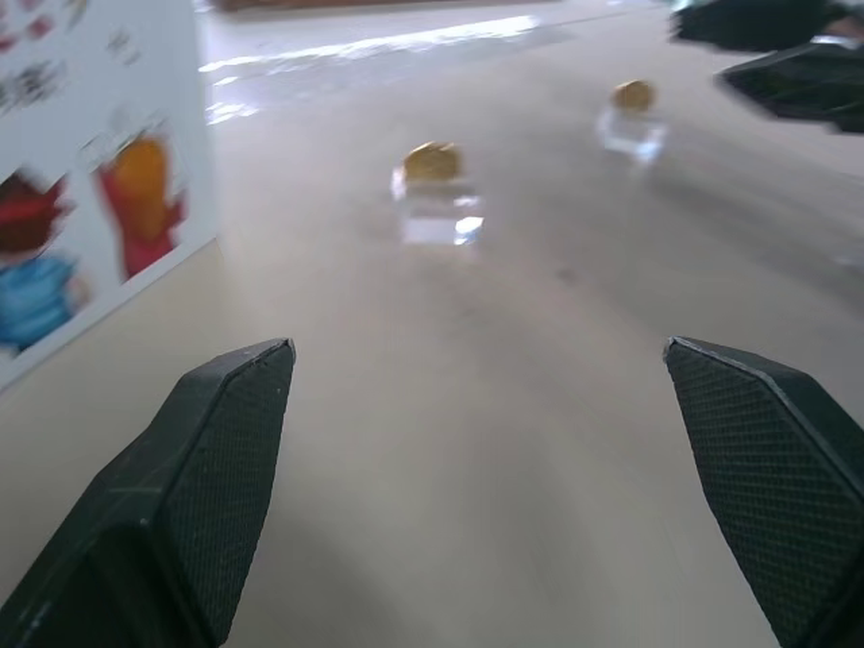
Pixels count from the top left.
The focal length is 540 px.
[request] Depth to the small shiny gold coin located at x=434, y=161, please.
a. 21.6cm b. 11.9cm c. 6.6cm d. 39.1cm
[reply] a
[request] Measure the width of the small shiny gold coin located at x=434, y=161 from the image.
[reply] 1.5cm.
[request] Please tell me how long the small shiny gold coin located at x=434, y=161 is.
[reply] 2.3cm.
